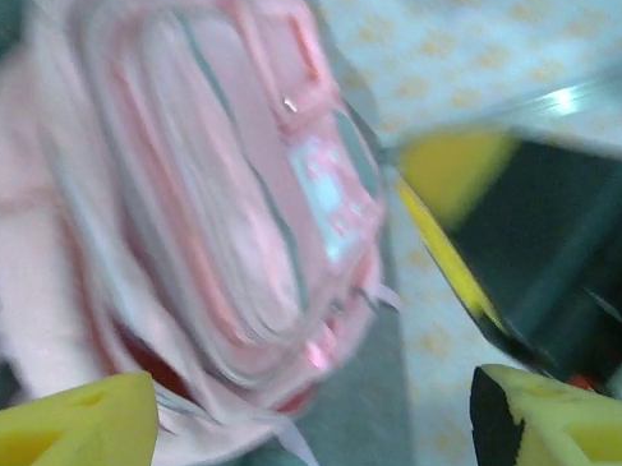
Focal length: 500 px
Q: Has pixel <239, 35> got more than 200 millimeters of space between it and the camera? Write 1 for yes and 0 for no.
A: 1
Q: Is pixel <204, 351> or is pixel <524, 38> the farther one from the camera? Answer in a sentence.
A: For pixel <204, 351> versus pixel <524, 38>, the deeper object is pixel <524, 38>.
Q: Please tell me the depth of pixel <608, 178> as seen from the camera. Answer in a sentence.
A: The range from the camera to pixel <608, 178> is 134 millimeters.
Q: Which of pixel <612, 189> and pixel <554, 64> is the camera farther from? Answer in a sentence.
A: Comparing pixel <612, 189> with pixel <554, 64>, the object at greater depth is pixel <554, 64>.
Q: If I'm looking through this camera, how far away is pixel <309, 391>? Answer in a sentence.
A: The camera's distance to pixel <309, 391> comes out to 422 millimeters.
